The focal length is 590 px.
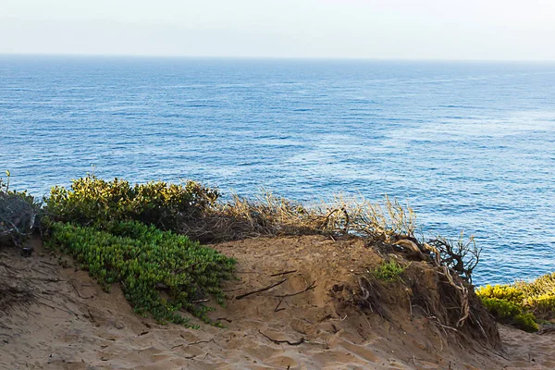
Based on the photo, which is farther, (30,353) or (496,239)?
(496,239)

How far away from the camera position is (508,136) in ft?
227

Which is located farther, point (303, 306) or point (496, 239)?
point (496, 239)

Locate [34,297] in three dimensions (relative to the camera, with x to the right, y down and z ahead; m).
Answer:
(-3.22, 1.49, 7.82)

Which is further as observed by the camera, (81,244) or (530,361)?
(530,361)

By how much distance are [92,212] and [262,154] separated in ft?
149

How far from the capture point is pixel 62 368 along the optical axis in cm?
648

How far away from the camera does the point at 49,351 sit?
678 centimetres

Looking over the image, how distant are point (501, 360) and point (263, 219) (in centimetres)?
543

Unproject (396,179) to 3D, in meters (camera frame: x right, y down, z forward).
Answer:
(9.52, -0.41, 47.19)

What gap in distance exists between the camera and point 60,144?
5884cm

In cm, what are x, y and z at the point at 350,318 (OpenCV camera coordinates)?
(114, 211, 929)

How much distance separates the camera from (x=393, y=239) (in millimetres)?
11617

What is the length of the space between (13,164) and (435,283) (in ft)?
149

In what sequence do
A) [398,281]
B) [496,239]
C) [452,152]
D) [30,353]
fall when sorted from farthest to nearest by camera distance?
[452,152]
[496,239]
[398,281]
[30,353]

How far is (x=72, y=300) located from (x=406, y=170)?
146ft

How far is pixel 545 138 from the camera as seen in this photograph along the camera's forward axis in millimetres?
68000

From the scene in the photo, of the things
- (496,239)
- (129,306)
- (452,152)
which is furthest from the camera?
(452,152)

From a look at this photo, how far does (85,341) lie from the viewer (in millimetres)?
7188

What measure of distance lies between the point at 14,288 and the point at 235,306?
10.6 feet

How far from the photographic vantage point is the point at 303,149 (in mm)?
60094

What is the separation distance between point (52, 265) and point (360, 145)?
54.7 metres

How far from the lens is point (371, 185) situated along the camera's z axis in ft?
148
